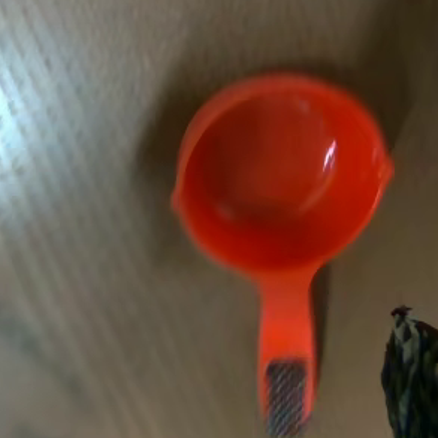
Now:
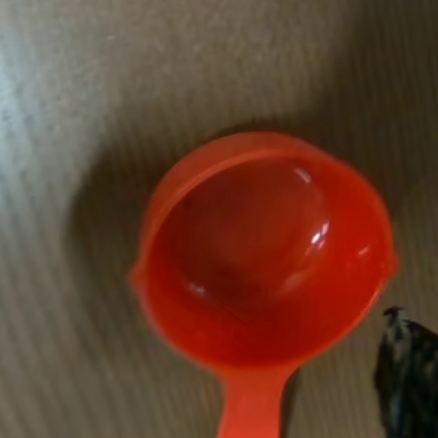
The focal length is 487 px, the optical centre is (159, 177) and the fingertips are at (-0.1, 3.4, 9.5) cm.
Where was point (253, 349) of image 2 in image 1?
[281, 255]
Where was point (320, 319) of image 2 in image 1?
[336, 223]
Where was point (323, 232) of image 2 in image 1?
[331, 152]
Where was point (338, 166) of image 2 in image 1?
[331, 95]
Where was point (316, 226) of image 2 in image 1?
[323, 147]
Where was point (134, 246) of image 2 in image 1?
[174, 182]
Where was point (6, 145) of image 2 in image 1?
[63, 112]
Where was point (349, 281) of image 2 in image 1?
[354, 190]
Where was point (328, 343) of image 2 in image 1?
[341, 245]
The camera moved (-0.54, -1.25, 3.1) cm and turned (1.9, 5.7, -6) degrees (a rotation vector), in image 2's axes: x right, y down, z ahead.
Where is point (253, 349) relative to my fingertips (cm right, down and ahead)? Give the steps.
In image 1: (281, 255)
Lens distortion: small
With the camera's turn undone = (281, 255) rotated by (-1.9, -5.7, 6) degrees = (222, 280)
Disparity in y = 280 − 349 = -69 px
Pixels from centre = 280 − 177 = 103 px
Depth = (focal length × move down − pixels from centre × move ahead) ÷ disparity = (487 × (-1.25) − 103 × 3.1) ÷ (-69) = (-608.75 − 319.3) ÷ (-69) = -928.05 ÷ (-69) = 13.4 cm
Right of the camera = (x − centre x) × depth ÷ focal length = (253 − 159) × 13.4 ÷ 487 = 2.6 cm
Down from the camera = (y − centre y) × depth ÷ focal length = (349 − 177) × 13.4 ÷ 487 = 4.7 cm
From the fingertips = (right, down, depth) − fingertips = (2.6, 4.7, 13.4) − (-0.1, 3.4, 9.5) = (2.7, 1.3, 3.9) cm
Would the fingertips close on that exact spot? no
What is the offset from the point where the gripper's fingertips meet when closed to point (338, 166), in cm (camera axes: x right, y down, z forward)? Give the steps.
In image 1: (331, 95)
Lens distortion: small
With the camera's turn undone = (331, 95) rotated by (-1.9, -5.7, 6) degrees = (284, 129)
Disparity in x = 284 − 338 = -54 px
Pixels from centre = 284 − 159 = 125 px
Depth = (focal length × move right − pixels from centre × move ahead) ÷ disparity = (487 × (-0.54) − 125 × 3.1) ÷ (-54) = (-262.98 − 387.5) ÷ (-54) = -650.48 ÷ (-54) = 12.0 cm
Right of the camera = (x − centre x) × depth ÷ focal length = (338 − 159) × 12.0 ÷ 487 = 4.4 cm
Down from the camera = (y − centre y) × depth ÷ focal length = (166 − 177) × 12.0 ÷ 487 = -0.3 cm
From the fingertips = (right, down, depth) − fingertips = (4.4, -0.3, 12.0) − (-0.1, 3.4, 9.5) = (4.5, -3.7, 2.5) cm
Would the fingertips close on that exact spot? no
